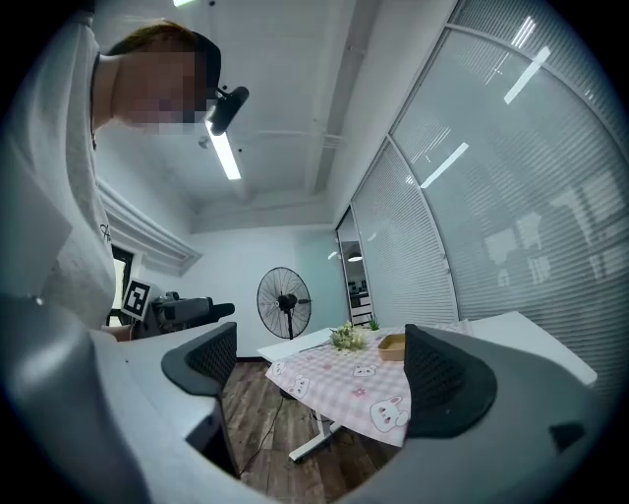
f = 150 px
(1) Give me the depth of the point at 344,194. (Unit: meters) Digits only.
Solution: 2.34
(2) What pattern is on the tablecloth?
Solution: It has a pink and white checked pattern with cartoon bunnies.
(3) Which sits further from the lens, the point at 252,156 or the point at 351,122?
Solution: point at 252,156
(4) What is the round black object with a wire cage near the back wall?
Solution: It is a standing electric fan.
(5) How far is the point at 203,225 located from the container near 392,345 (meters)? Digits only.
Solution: 3.58
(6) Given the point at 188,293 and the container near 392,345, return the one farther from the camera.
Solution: point at 188,293
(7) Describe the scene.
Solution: A fisheye view from a gripper shows a room with white walls, a wood-look floor and a large glass partition on the right. A table with a cloth, some greenery and a small brown box stands in front of a black fan. On the left, a person with a blurred face and head-mounted gear leans in near another device with a black-and-white square marker.
